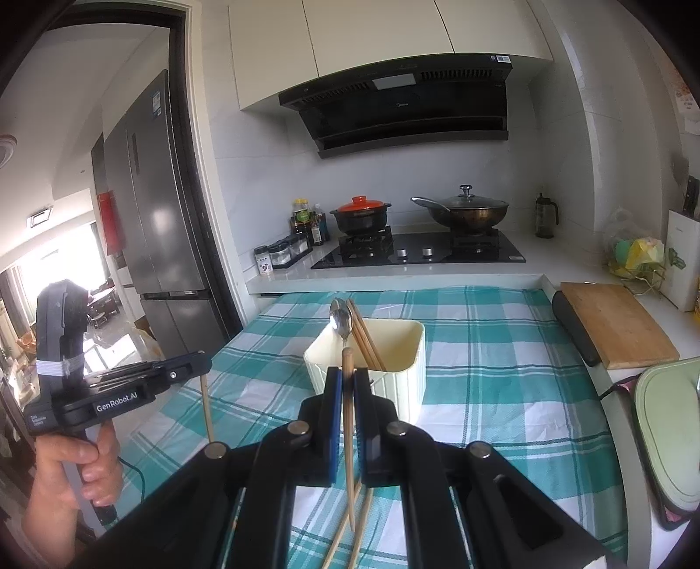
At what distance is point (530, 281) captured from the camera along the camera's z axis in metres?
0.62

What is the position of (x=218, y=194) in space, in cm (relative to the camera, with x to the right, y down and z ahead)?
(-45.4, -38.6, 82.7)

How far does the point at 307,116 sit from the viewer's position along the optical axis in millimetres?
952

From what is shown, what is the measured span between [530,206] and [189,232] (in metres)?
1.47

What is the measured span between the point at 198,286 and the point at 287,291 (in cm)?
42.6

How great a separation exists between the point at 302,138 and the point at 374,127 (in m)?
0.41

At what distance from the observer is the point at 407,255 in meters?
0.90

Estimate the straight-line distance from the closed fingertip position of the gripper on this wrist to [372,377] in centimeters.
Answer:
20.5

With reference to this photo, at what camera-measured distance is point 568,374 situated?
0.35 meters

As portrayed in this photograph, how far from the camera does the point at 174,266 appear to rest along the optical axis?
1041mm

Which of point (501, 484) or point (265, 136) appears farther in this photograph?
point (265, 136)

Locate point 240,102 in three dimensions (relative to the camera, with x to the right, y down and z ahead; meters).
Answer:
(-0.432, -0.821, 0.811)

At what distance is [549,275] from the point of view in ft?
1.92

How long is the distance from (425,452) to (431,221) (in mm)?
1268

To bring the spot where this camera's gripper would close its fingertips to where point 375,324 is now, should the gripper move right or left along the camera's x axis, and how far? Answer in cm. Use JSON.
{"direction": "right", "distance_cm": 4.5}

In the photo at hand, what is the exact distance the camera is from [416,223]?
1.23 meters

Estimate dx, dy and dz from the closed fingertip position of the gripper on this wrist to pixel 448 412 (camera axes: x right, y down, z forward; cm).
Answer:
(15.5, 13.1, 24.0)

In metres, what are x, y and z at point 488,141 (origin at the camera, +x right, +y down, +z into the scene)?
(0.623, -0.707, 0.903)

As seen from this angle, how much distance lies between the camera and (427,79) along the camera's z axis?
2.291ft

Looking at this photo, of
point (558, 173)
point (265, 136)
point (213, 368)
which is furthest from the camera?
point (265, 136)

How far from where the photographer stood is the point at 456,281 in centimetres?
70.9

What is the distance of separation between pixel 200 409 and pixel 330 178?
3.862ft

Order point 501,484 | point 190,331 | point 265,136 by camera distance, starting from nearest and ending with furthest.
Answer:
point 501,484 → point 265,136 → point 190,331

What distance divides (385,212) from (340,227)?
0.19 m

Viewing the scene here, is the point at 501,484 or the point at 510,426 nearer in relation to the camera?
the point at 501,484

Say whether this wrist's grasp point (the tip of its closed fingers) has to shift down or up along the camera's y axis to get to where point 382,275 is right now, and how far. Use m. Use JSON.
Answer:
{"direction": "up", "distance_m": 0.118}

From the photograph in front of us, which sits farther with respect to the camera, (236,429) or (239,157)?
(239,157)
